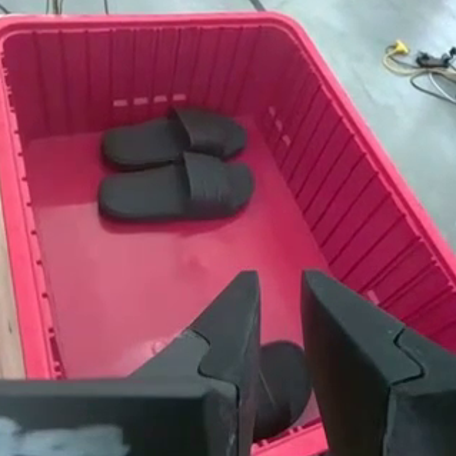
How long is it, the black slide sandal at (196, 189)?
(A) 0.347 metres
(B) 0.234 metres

(B) 0.234 metres

